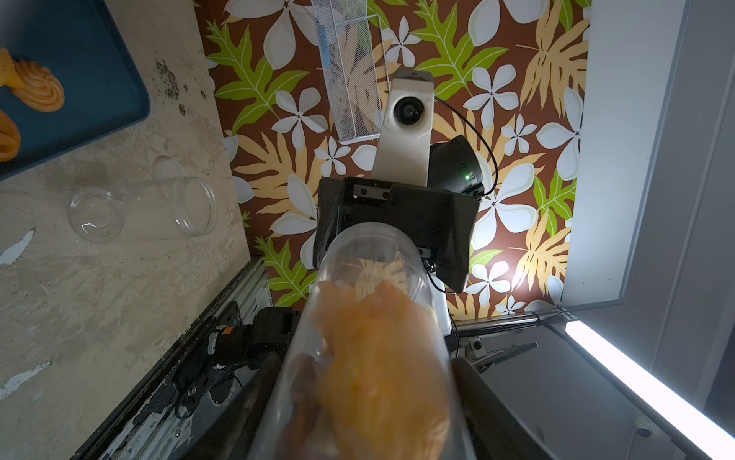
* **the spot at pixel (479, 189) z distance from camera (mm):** 287
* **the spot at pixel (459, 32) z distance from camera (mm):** 632
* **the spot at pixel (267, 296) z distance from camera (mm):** 764
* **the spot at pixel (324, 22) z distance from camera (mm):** 536
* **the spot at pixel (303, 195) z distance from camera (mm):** 720
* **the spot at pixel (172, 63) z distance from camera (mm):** 451
